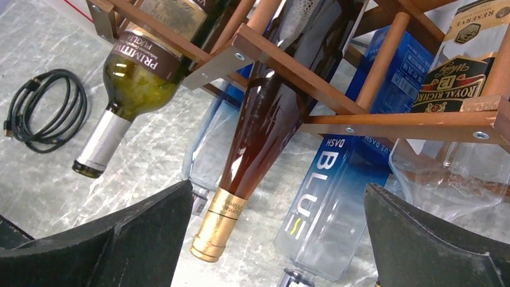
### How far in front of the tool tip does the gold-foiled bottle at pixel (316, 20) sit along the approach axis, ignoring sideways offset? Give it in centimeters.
17.4 cm

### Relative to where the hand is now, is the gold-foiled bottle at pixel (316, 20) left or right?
right

